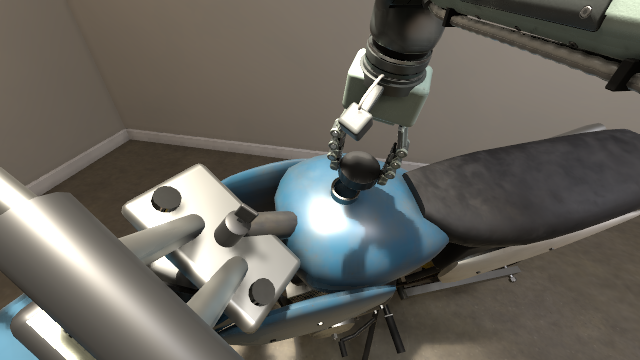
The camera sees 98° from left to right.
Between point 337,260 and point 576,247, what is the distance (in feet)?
5.78

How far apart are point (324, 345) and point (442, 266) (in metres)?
0.64

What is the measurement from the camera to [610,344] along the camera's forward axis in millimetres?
1126

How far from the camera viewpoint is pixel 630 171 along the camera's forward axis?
656 millimetres

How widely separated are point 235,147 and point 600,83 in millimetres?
2338

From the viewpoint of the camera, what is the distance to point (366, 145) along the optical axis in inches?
79.51

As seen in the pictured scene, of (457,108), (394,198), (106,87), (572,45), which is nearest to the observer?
(572,45)

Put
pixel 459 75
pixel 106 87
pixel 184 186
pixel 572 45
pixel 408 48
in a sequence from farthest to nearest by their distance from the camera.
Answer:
1. pixel 106 87
2. pixel 459 75
3. pixel 184 186
4. pixel 408 48
5. pixel 572 45

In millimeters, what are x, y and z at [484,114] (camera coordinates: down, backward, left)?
(-401, -1713, -1008)

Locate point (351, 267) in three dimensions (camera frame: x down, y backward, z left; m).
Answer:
(0.137, -0.437, -0.049)

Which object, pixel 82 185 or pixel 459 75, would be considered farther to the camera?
pixel 82 185

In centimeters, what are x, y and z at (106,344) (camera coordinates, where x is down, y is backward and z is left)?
(9.7, -16.5, 12.6)

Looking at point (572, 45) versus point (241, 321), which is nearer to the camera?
point (572, 45)

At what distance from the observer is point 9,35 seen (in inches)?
63.98

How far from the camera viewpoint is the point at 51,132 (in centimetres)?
190.0

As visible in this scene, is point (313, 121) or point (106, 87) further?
point (106, 87)

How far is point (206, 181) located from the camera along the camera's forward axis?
0.41 meters

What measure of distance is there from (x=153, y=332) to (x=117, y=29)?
2.45 m

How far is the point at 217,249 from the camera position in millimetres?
363

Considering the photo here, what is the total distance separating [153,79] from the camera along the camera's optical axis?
2093 mm

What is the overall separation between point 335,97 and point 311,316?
1607 mm

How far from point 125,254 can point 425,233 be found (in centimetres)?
45.9

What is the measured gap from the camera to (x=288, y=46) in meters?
1.74
